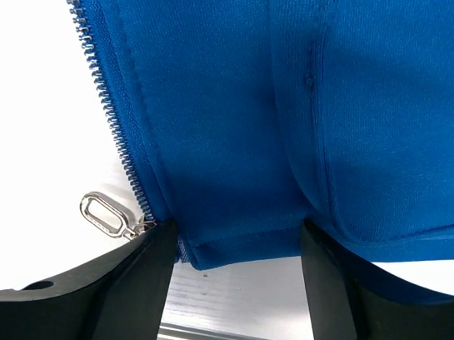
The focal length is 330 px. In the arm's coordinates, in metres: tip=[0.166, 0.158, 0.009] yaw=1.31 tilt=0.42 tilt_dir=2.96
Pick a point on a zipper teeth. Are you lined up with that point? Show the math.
Zipper teeth: pixel (77, 10)
Where the gripper would land: (238, 228)
Error right in the picture ≈ -0.051 m
Error up in the picture ≈ 0.088 m
Picture right, in the arm's axes = (cos(yaw), sin(yaw)) = (cos(1.31), sin(1.31)) = (0.258, 0.966)
Picture up, in the arm's axes = (-sin(yaw), cos(yaw)) = (-0.966, 0.258)
Move = error right · picture right + error up · picture up = -0.051 · (0.258, 0.966) + 0.088 · (-0.966, 0.258) = (-0.098, -0.027) m
Goal = tip + move = (0.166, 0.158) + (-0.098, -0.027) = (0.068, 0.131) m
Length of the move = √((-0.098)² + (-0.027)²) = 0.102 m
Lined up (within 0.02 m)? 0.102 ≥ 0.02, so no
